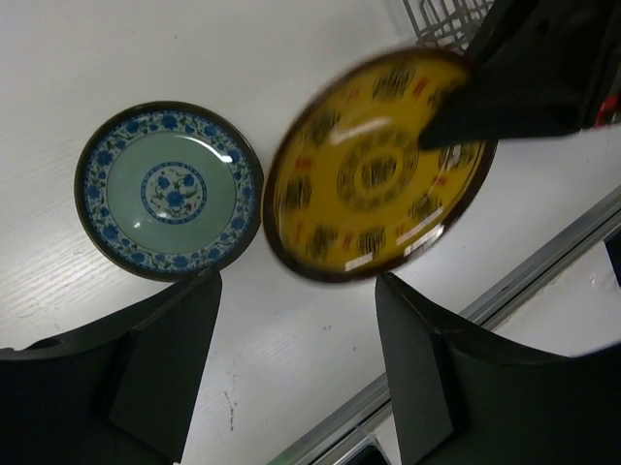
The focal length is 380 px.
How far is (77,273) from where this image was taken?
31.8cm

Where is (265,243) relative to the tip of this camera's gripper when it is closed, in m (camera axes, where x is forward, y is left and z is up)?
(0.221, 0.038, 0.009)

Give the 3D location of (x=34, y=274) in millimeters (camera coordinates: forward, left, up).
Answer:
(308, 225, -32)

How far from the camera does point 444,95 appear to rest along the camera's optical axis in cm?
19.8

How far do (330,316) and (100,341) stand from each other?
0.331 meters

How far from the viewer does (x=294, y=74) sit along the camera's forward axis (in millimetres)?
374

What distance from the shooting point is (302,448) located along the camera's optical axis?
0.391 metres

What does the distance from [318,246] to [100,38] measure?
274 millimetres

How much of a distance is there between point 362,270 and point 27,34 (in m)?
0.323

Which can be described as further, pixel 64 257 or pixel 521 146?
pixel 521 146

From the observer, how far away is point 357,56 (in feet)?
1.300

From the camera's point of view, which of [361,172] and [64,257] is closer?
[361,172]

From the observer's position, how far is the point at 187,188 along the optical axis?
33.1 cm

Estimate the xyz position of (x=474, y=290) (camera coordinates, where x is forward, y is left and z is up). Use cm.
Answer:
(45.8, -19.8, -6.5)

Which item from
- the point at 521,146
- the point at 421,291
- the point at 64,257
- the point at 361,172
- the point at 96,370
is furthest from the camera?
the point at 521,146

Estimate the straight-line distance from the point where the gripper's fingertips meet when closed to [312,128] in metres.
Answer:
0.073

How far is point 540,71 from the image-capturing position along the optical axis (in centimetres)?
18.4

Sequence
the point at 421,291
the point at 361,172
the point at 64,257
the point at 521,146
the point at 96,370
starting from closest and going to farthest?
the point at 96,370, the point at 361,172, the point at 64,257, the point at 421,291, the point at 521,146

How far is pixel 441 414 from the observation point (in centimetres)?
7.4

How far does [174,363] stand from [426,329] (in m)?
0.068

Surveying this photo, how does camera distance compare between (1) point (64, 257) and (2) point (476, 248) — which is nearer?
(1) point (64, 257)

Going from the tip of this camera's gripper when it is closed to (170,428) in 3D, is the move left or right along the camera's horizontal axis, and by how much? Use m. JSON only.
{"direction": "left", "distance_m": 0.032}

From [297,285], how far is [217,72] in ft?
0.709

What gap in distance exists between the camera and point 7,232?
0.987ft

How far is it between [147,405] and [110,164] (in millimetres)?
269

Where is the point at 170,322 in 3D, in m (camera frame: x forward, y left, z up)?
(0.102, 0.038, -0.023)

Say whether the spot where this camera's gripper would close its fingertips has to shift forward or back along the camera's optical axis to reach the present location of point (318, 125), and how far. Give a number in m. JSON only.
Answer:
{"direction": "forward", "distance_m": 0.029}
